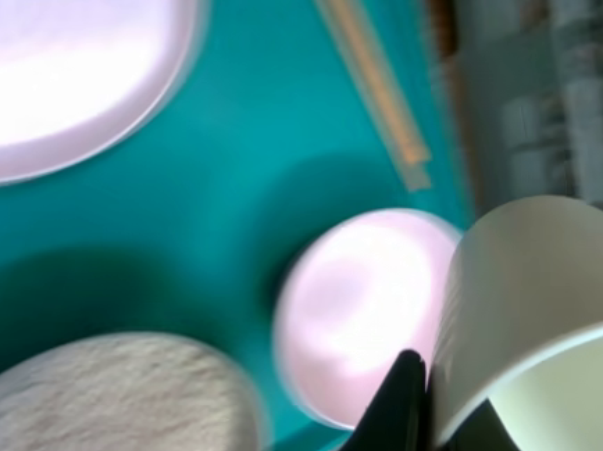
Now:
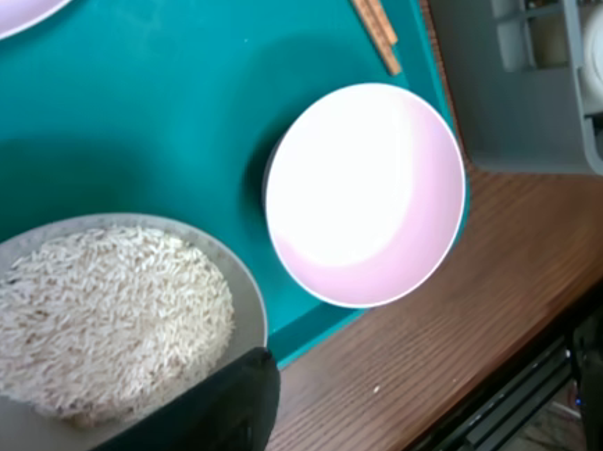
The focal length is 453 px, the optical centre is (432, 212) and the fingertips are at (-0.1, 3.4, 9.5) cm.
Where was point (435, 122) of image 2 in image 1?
[449, 249]
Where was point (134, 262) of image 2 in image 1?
[142, 372]
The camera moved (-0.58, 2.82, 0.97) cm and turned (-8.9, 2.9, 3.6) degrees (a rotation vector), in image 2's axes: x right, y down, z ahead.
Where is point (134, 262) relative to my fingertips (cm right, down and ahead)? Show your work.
Match in image 1: (142, 372)
Lens distortion: small
Without the rotation = (142, 372) rotated by (8.9, -2.9, -3.6) degrees = (131, 318)
Parallax in y = 318 − 262 = 56 px
Pixels from centre = 318 − 212 = 106 px
Depth = (focal length × move down − pixels from centre × move ahead) / parallax = (453 × 2.82 − 106 × 0.97) / 56 = (1277.46 − 102.82) / 56 = 1174.64 / 56 = 21.0 cm
Right of the camera ≈ -14.0 cm
Down from the camera ≈ 2.4 cm
Offset = (right, down, depth) − fingertips = (-14.0, 2.4, 21.0) − (-0.1, 3.4, 9.5) = (-13.9, -1.0, 11.5) cm
If I closed now, would that point be between the fingertips? no
